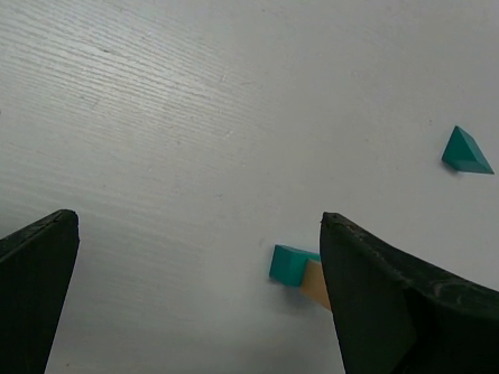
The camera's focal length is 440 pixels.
Looking through the camera, the teal block at pixel 463,156 is about 14.6in away.
To be in line with the teal block at pixel 463,156, the fingertips should slide 8.6in right.
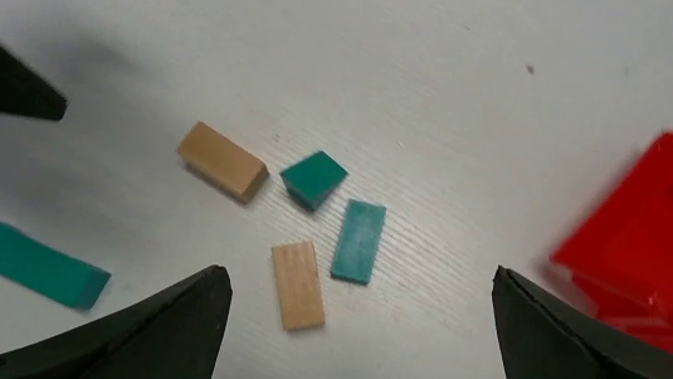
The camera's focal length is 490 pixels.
Looking through the camera, the tan block at pixel 296,275 is about 11.5in away.
To be in line with the tan block at pixel 296,275, the fingertips should slide 1.8in left.
